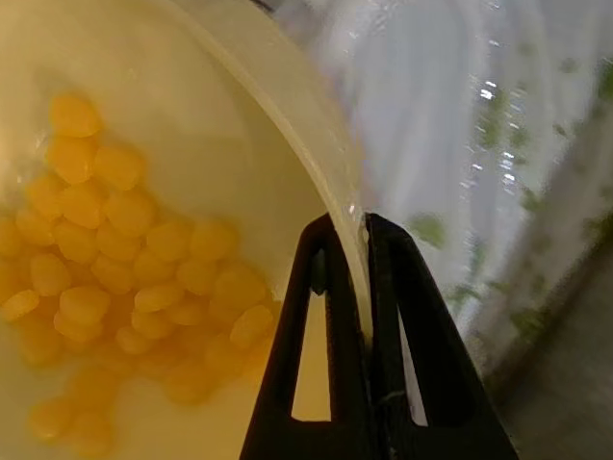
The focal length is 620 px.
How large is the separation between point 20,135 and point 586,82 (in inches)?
11.84

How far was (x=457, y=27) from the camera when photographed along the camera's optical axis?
1.202ft

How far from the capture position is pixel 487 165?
385 mm

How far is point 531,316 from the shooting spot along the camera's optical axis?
0.41 m

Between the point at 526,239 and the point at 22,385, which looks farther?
the point at 526,239

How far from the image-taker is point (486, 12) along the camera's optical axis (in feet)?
1.18

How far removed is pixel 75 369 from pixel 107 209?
5.4 cm

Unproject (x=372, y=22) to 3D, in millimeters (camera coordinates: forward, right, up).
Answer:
(379, 40, 124)

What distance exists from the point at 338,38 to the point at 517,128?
0.12 m

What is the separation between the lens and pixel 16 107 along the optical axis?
7.03 inches

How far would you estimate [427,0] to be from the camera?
36.6cm

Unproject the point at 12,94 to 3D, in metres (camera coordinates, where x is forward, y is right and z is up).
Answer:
(0.176, -0.084, 0.038)

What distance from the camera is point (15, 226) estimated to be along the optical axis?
0.19m

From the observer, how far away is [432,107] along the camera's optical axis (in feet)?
1.26

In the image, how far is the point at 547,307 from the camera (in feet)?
1.33

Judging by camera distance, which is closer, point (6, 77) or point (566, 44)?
point (6, 77)

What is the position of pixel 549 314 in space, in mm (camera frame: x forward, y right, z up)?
(406, 160, -56)

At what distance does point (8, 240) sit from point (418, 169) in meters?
0.27

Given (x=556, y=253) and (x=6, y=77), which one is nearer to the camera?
(x=6, y=77)

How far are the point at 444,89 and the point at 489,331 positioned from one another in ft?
0.54

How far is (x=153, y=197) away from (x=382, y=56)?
23.8cm
